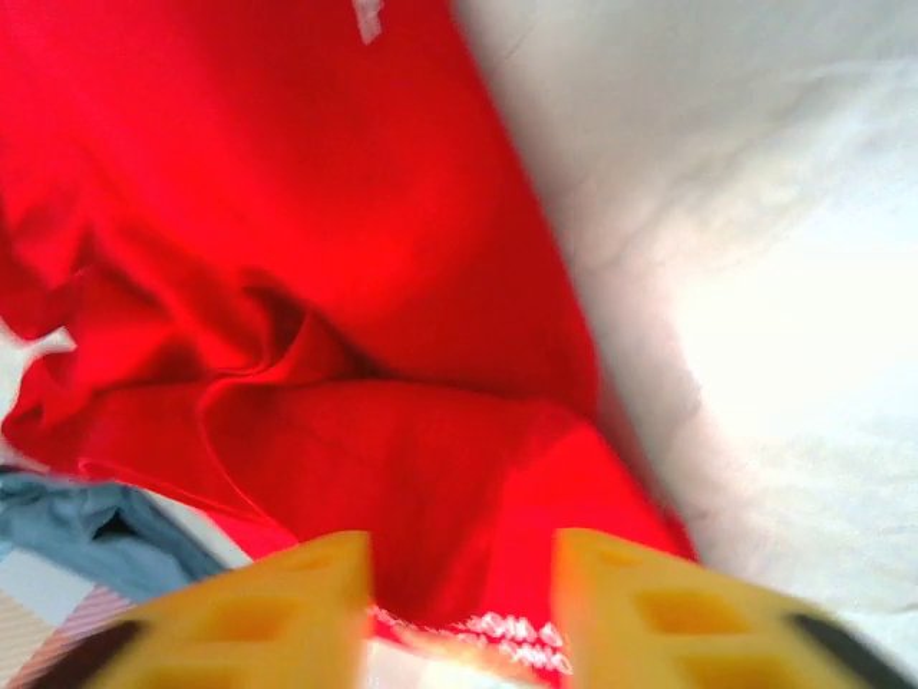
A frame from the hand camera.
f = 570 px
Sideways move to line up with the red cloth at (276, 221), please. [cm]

4 cm left

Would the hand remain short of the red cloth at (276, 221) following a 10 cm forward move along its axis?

no

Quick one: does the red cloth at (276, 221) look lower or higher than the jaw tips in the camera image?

higher

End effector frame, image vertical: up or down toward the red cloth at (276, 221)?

up

